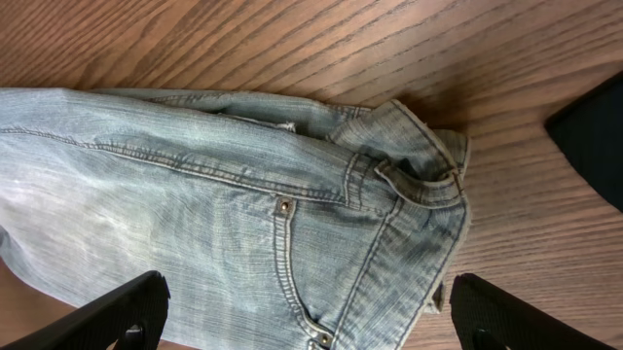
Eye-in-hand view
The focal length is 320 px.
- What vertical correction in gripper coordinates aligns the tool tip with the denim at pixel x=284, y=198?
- 2.9 centimeters down
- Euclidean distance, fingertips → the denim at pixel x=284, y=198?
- 11.3 centimeters
